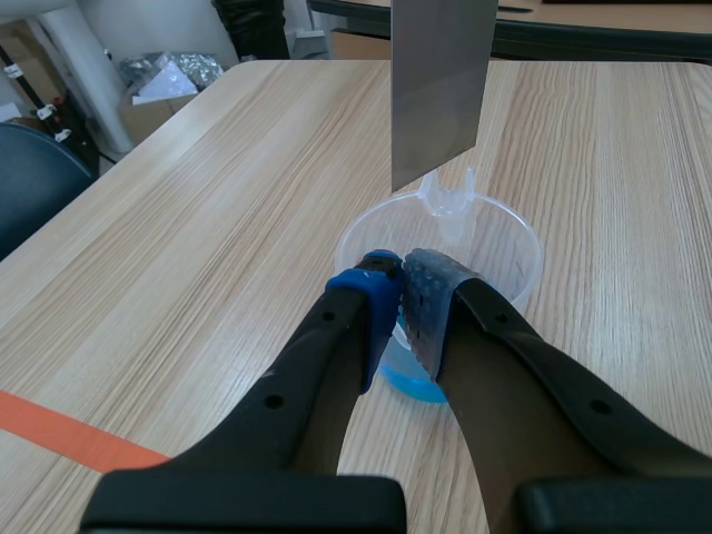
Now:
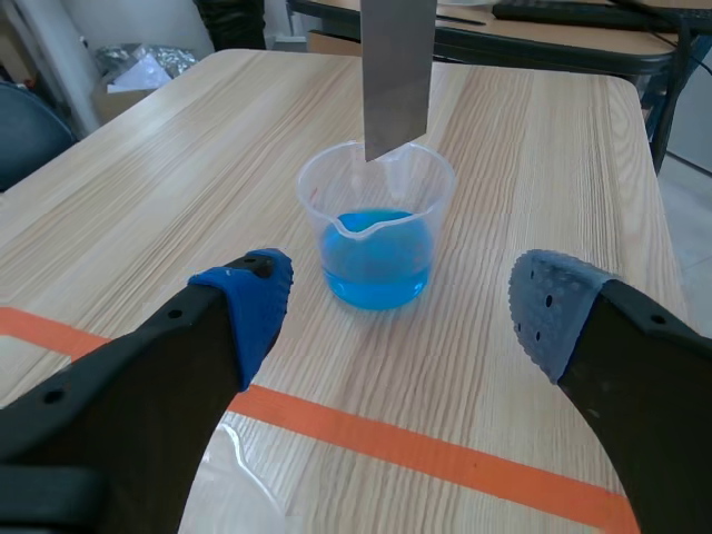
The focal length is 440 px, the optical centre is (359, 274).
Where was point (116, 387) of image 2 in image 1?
on the gripper
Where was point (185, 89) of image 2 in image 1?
[204, 111]
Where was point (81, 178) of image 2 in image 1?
[97, 226]
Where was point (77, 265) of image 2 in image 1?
[91, 338]
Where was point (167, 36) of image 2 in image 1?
[188, 41]
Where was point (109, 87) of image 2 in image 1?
[134, 99]
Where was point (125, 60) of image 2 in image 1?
[148, 70]
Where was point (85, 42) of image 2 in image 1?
[109, 55]
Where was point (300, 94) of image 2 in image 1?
[329, 109]
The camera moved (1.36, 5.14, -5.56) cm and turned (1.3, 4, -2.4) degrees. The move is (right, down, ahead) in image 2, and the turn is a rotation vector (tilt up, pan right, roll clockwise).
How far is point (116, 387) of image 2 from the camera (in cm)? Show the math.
In image 1: it moves with the camera, so can't triangulate
Estimated depth ≈ 7.0 cm
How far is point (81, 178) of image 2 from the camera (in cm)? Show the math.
In image 1: (97, 226)
Lens distortion: small
Without the rotation = (97, 226) rotated by (-1.3, -4, 2.4) degrees = (56, 222)
Parallax in y = 222 - 178 = 44 px
Pixels from centre = 222 - 274 = -52 px
Depth = (focal length · move down - pixels from centre · move ahead) / parallax = (440 · 5.14 - (-52) · (-5.56)) / 44 = (2261.6 - 289.12) / 44 = 1972.48 / 44 = 44.8 cm
